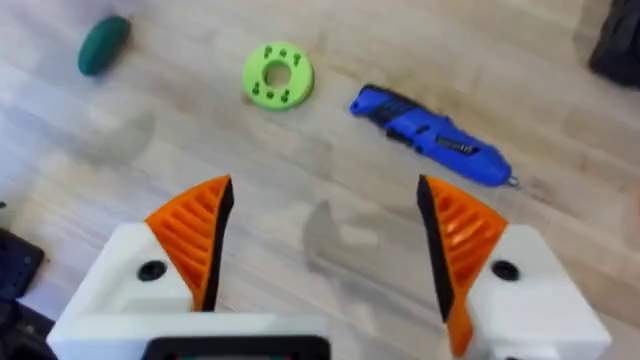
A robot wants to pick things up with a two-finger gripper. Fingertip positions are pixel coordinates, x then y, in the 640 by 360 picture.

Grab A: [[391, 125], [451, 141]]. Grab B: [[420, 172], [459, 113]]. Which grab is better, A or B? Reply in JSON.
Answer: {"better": "B", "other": "too_narrow"}

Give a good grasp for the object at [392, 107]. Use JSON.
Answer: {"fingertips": [[413, 161], [443, 110]]}

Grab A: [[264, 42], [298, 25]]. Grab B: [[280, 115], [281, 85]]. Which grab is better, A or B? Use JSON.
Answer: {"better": "B", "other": "misses"}

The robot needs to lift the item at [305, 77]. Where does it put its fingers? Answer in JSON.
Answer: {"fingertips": [[282, 79], [317, 62]]}

